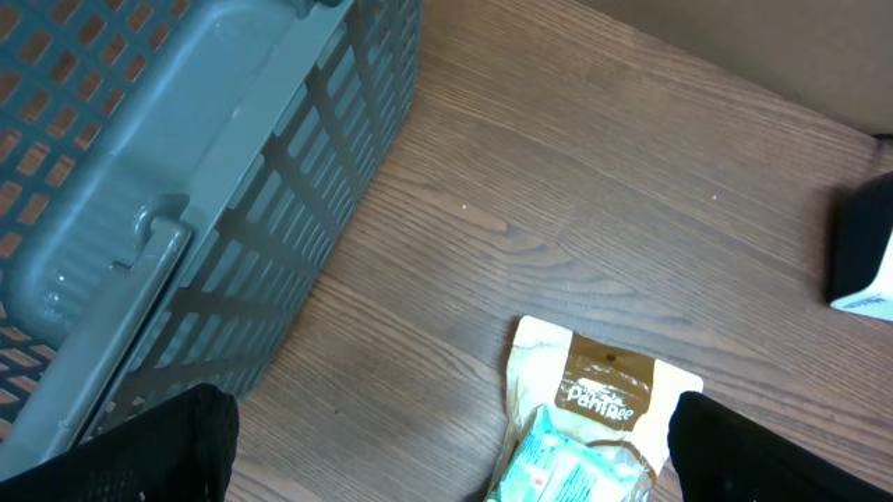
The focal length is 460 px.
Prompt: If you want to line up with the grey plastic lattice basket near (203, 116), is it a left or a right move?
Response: Left.

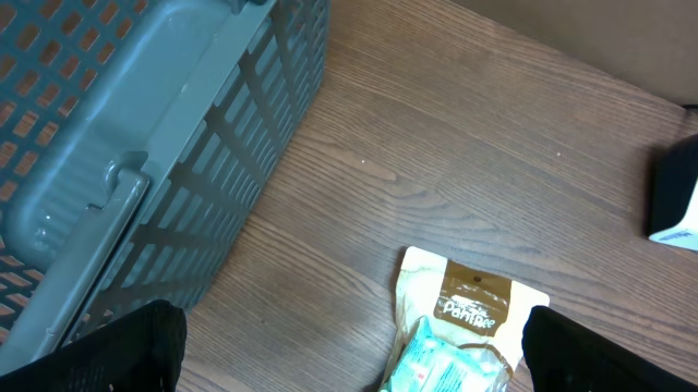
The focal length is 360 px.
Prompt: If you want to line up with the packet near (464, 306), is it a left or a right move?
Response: Right.

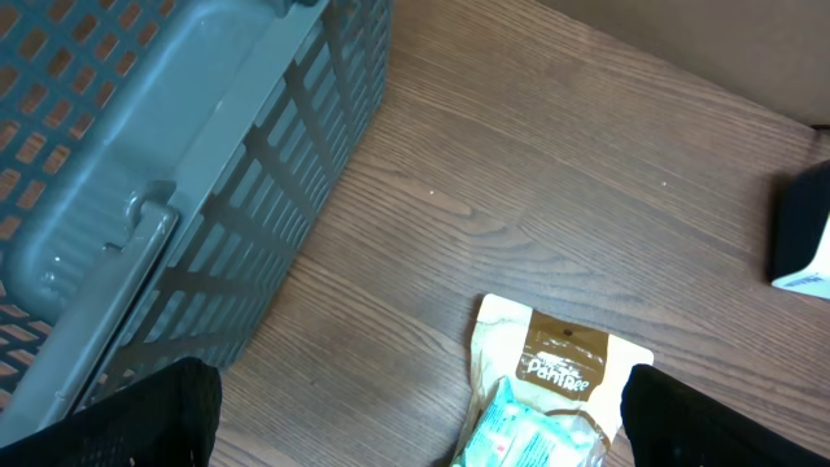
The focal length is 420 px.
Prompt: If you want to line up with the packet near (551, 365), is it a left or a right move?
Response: Right.

